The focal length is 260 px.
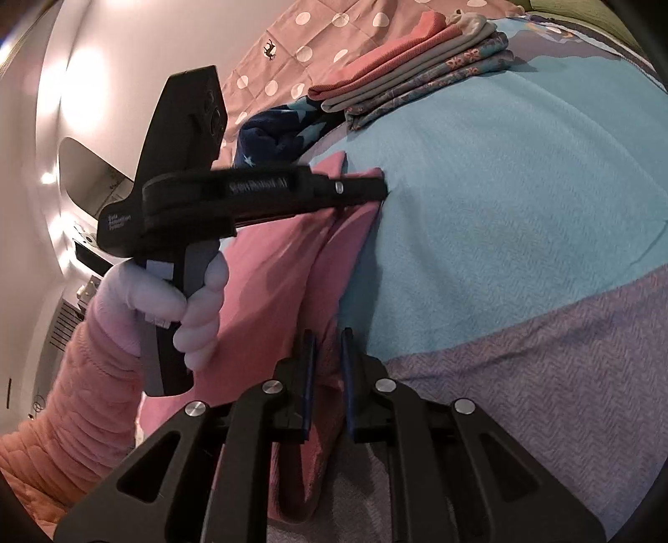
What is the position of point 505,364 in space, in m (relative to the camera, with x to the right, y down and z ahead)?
(0.055, 0.029, 0.063)

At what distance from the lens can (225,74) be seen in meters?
0.876

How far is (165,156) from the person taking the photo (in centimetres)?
10.2

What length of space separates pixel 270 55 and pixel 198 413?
1.166m

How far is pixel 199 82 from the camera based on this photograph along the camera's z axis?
0.101 metres

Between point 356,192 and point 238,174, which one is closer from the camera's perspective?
point 238,174

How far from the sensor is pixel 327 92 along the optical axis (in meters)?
0.226

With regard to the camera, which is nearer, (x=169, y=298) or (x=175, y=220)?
(x=175, y=220)

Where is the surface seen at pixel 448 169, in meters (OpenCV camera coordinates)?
(0.065, -0.056, 0.124)

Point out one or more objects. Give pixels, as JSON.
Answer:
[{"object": "pink garment", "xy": [284, 267]}]

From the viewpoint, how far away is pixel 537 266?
69mm

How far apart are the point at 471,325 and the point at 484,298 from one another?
1.1 centimetres

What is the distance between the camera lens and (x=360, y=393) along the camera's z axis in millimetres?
75

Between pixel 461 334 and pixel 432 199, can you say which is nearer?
pixel 461 334

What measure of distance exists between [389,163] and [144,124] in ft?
5.749

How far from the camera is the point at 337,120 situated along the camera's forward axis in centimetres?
34.7

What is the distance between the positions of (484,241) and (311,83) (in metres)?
0.874

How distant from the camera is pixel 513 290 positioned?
73mm
